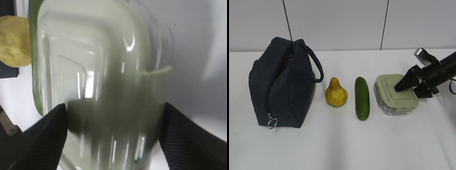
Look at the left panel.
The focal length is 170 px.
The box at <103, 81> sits 1.5 in from the gripper's fingertips.
